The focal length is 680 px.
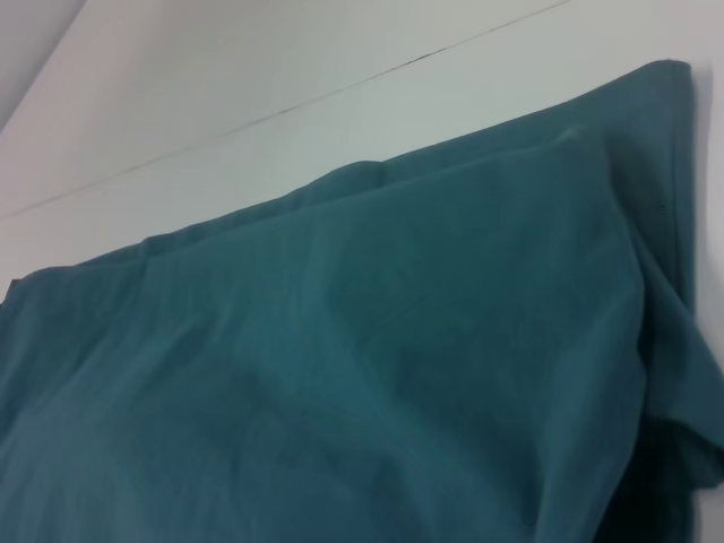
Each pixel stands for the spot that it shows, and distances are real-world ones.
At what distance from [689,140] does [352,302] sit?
0.514 feet

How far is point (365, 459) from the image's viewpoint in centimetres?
26.9

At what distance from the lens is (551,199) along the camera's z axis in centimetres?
28.8

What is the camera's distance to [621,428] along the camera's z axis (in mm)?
217

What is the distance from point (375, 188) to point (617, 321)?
163mm

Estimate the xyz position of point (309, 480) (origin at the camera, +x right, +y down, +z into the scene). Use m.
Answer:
(-0.024, 0.083, 0.278)

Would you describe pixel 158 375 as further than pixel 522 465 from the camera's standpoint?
Yes

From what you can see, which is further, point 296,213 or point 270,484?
point 296,213

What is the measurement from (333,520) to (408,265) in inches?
4.55

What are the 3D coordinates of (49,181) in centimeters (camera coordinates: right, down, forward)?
(-32.6, -9.6, 70.6)

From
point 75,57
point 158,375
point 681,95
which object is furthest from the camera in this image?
point 75,57

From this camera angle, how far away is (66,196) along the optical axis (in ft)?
2.143

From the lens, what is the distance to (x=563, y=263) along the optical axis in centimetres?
26.5

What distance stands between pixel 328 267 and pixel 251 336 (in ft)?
0.179

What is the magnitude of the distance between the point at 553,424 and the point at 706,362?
0.167ft

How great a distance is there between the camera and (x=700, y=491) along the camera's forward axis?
198 mm

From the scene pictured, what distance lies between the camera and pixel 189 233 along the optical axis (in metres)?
0.459

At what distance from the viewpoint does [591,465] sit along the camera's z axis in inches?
8.45

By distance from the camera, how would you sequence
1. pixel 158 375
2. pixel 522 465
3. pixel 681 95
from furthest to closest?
1. pixel 158 375
2. pixel 681 95
3. pixel 522 465

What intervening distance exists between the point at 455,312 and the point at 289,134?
0.231m

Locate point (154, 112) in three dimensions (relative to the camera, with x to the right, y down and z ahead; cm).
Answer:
(-19.8, -15.0, 63.7)

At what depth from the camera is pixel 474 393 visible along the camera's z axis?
0.834 feet

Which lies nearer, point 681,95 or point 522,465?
point 522,465
